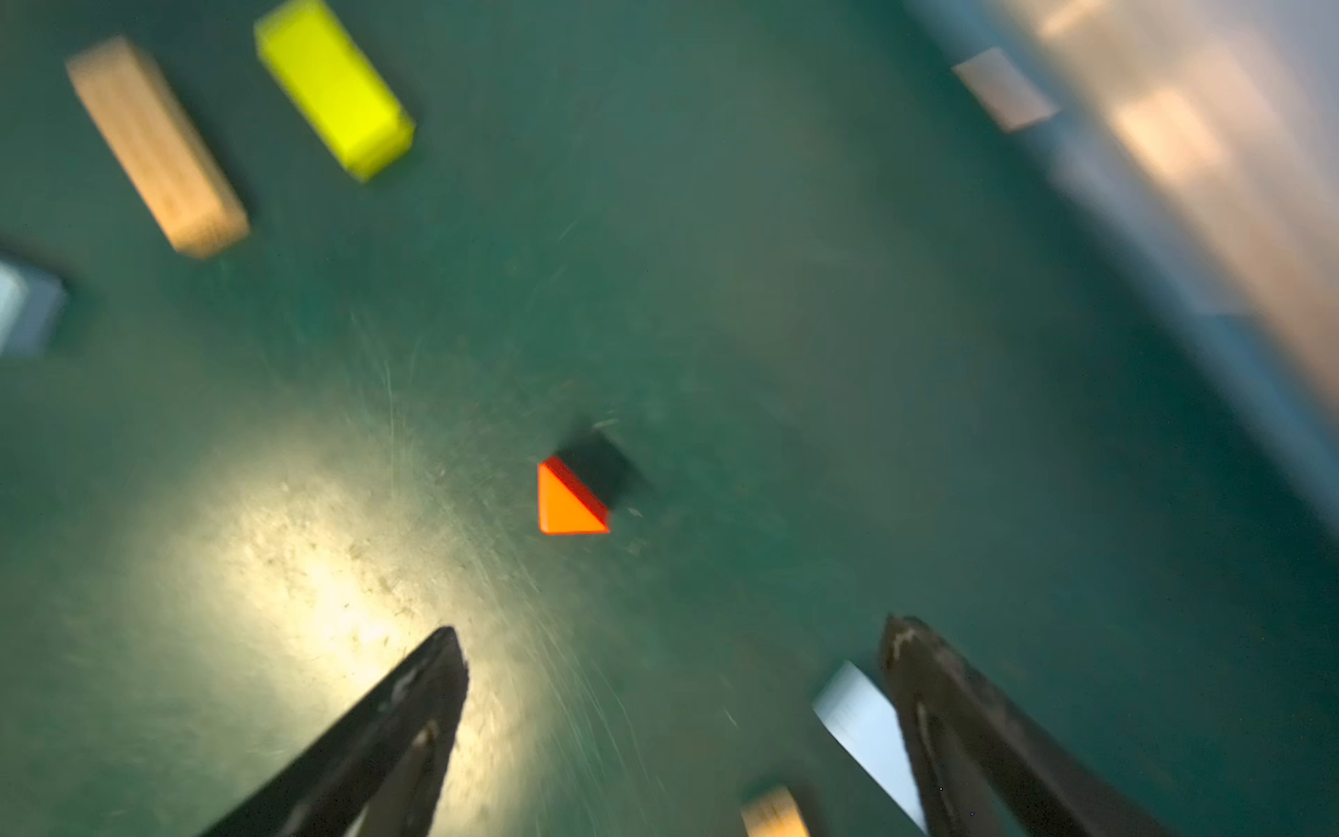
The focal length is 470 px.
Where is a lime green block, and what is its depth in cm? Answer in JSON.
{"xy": [328, 77], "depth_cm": 19.7}
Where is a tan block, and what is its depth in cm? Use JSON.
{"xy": [150, 134], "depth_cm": 20.3}
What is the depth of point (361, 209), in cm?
22.0
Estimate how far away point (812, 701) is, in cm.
23.4
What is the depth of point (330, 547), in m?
0.212
